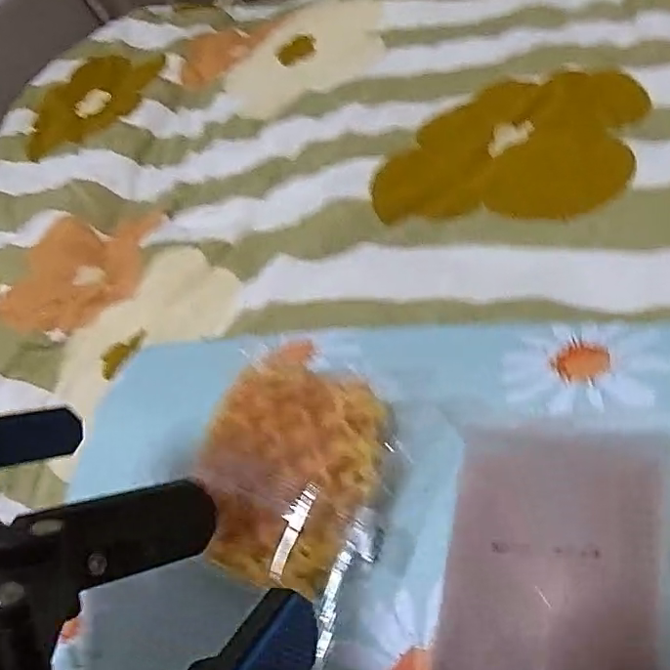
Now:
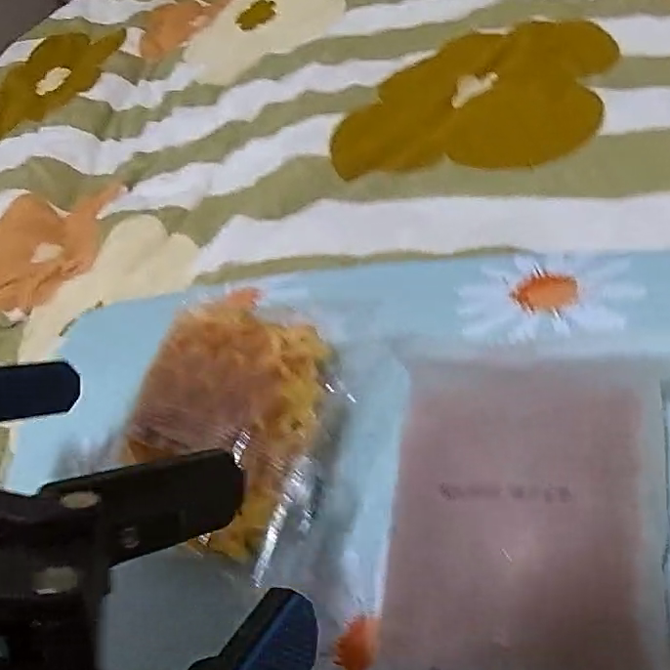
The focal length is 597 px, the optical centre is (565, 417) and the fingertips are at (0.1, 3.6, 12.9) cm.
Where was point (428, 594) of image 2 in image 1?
[476, 632]
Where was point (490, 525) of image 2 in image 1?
[532, 576]
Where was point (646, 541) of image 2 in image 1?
[664, 592]
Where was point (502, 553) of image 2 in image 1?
[541, 599]
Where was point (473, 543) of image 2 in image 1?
[516, 591]
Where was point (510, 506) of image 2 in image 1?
[549, 559]
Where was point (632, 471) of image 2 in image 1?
[654, 530]
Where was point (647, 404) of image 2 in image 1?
[669, 473]
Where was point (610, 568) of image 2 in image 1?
[633, 614]
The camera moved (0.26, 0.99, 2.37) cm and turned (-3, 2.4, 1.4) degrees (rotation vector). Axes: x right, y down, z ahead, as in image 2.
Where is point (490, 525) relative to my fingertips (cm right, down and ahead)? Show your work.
Same point in image 1: (532, 576)
Lens distortion: small
With the camera's turn undone = (532, 576) rotated by (3, -2.4, -1.4) degrees = (511, 544)
Disparity in x = 511 - 490 = 21 px
Pixels from centre = 511 - 565 = -54 px
Depth = (focal length * move right - pixels from centre * move ahead) / disparity = (597 * 0.26 - (-54) * 2.37) / 21 = (155.22 - (-127.98)) / 21 = 283.2 / 21 = 13.5 cm
Right of the camera = (x - centre x) * depth / focal length = (490 - 565) * 13.5 / 597 = -1.7 cm
Down from the camera = (y - centre y) * depth / focal length = (525 - 417) * 13.5 / 597 = 2.4 cm
From the fingertips = (right, down, depth) - fingertips = (-1.7, 2.4, 13.5) - (0.1, 3.6, 12.9) = (-1.8, -1.2, 0.6) cm
Is that point where the fingertips would close? maybe
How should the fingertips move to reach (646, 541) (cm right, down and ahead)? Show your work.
Same point in image 1: (664, 592)
Lens distortion: too large to triangulate
Estimated depth ≈ 13.0 cm
Right of the camera = (x - centre x) * depth / focal length = (646 - 565) * 13.0 / 597 = 1.8 cm
Down from the camera = (y - centre y) * depth / focal length = (541 - 417) * 13.0 / 597 = 2.7 cm
From the fingertips = (right, down, depth) - fingertips = (1.8, 2.7, 13.0) - (0.1, 3.6, 12.9) = (1.7, -0.9, 0.1) cm
Is that point where the fingertips would close? yes
